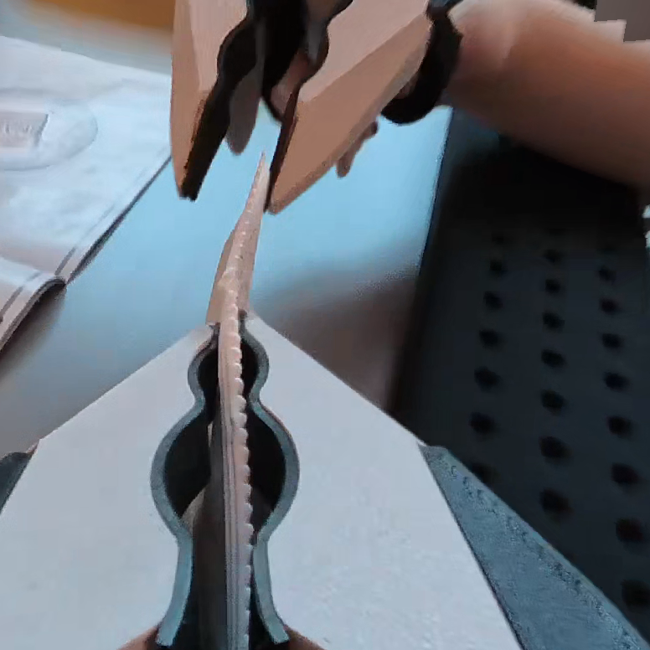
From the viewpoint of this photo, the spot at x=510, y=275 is 0.297m away.
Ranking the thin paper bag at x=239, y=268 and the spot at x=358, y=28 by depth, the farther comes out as the spot at x=358, y=28.
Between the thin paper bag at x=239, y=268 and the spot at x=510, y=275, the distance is 0.171m.
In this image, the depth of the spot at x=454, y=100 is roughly 0.343m.
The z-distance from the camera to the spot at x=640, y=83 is 0.335m.
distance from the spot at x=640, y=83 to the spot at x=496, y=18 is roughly 0.077m
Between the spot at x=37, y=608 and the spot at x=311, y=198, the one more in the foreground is the spot at x=37, y=608.
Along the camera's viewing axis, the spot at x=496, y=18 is 0.308m out.
